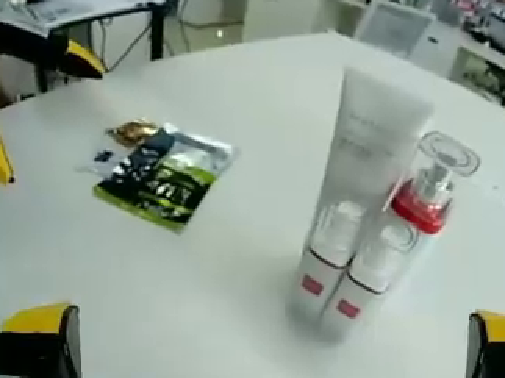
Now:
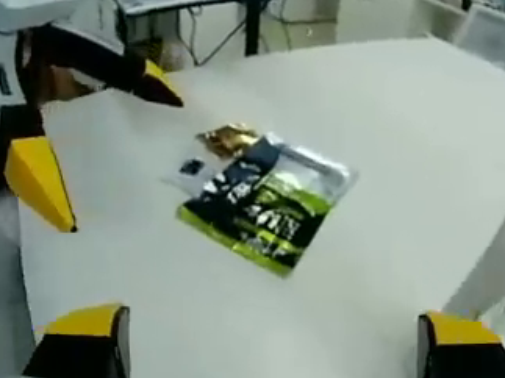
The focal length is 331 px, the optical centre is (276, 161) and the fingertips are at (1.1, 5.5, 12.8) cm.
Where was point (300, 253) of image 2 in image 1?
[191, 214]
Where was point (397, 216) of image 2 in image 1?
[274, 181]
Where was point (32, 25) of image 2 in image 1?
out of view
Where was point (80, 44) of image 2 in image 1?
[11, 32]
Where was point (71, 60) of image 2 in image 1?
[4, 47]
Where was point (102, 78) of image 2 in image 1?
[31, 61]
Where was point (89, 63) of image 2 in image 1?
[20, 48]
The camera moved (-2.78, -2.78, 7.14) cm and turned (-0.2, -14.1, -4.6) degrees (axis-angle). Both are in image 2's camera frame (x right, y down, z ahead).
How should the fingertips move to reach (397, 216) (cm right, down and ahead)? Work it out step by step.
Same point in image 1: (274, 181)
Lens distortion: too large to triangulate
Depth ~ 30.9 cm
Right of the camera ~ 12.0 cm
Down from the camera ~ 5.4 cm
From the fingertips = (right, down, depth) - fingertips = (12.0, 5.4, 30.9) - (1.1, 5.5, 12.8) = (10.9, -0.1, 18.1) cm
If I closed now, would that point be between the fingertips? no
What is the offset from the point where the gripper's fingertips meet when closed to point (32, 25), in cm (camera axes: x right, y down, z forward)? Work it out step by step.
Same point in image 1: out of view, so can't triangulate
Depth ~ 15.5 cm
Right of the camera ~ -15.6 cm
Down from the camera ~ -8.7 cm
From the fingertips = (right, down, depth) - fingertips = (-15.6, -8.7, 15.5) - (1.1, 5.5, 12.8) = (-16.7, -14.2, 2.7) cm
If I closed now, would that point be between the fingertips? no
